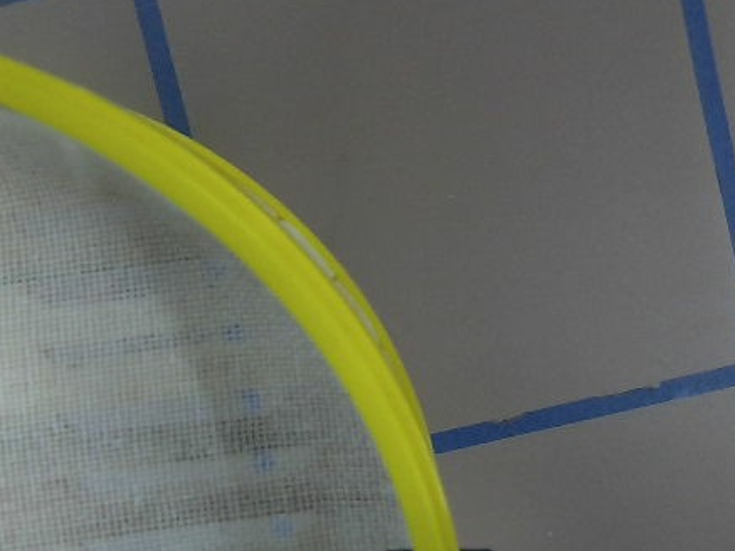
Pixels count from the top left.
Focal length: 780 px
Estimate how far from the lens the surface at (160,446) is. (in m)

0.171 m.

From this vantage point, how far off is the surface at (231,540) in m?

0.169 m.

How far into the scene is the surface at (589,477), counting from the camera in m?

0.357 m.

